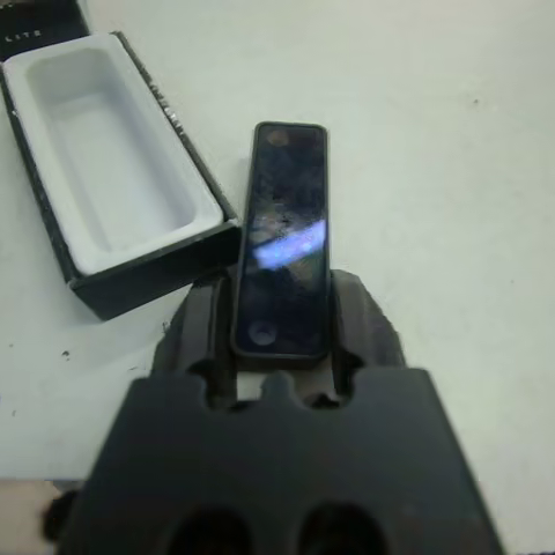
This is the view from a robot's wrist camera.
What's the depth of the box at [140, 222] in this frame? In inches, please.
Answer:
4.7 in
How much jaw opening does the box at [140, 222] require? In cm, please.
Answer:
4.9 cm
